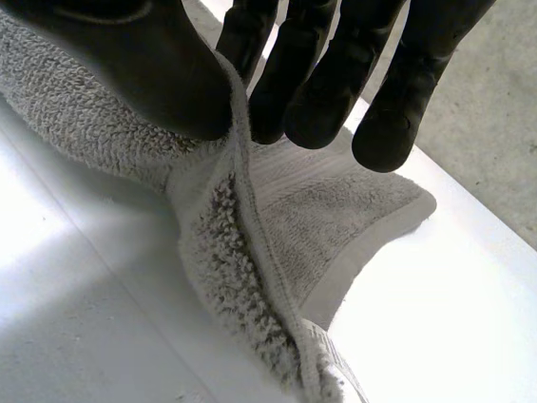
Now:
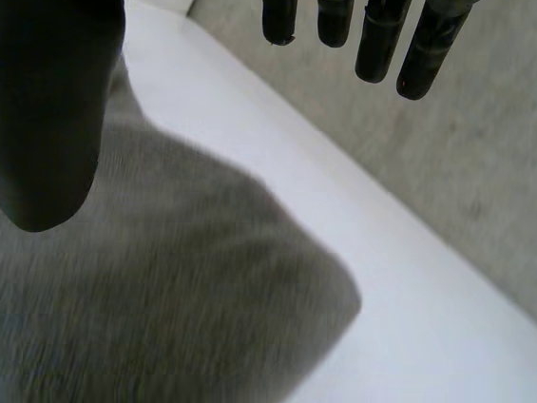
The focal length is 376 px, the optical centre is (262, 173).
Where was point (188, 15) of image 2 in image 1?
out of view
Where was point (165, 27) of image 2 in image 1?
out of view
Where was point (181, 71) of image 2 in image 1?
out of view
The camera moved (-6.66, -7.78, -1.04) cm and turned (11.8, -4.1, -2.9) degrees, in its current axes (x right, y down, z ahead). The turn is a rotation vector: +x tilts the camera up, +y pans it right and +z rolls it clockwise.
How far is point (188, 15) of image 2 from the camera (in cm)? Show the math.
Match in image 1: out of view, so can't triangulate
Depth by eye ~ 93.5 cm
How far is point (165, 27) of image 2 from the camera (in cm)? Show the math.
Match in image 1: out of view, so can't triangulate
Depth by eye ~ 71.6 cm
